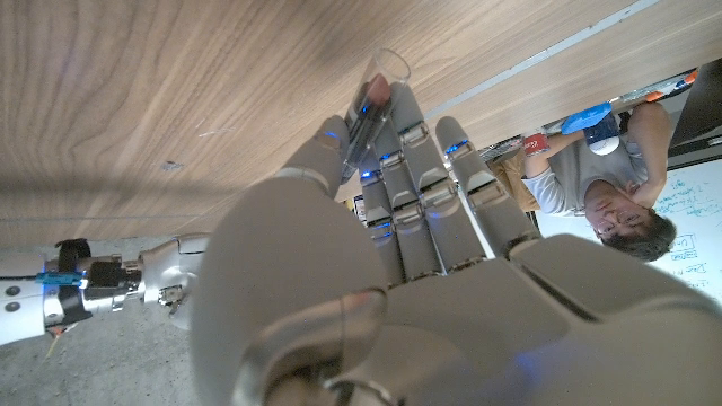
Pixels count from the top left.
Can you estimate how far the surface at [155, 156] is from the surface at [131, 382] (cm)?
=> 60.0 cm.
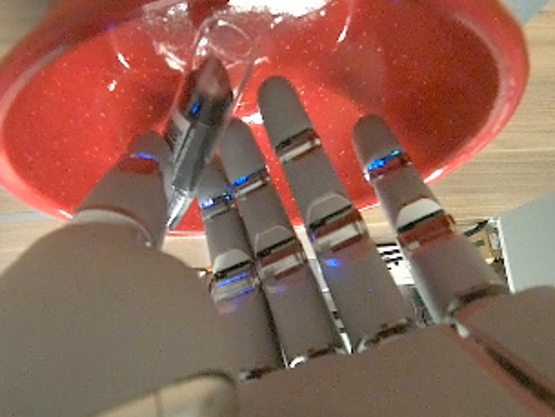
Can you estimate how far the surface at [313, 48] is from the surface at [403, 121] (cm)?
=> 4.5 cm.
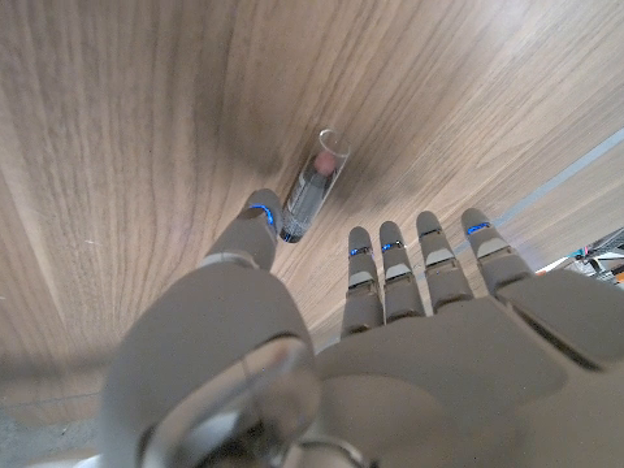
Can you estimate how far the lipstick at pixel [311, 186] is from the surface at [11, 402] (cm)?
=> 54.1 cm.
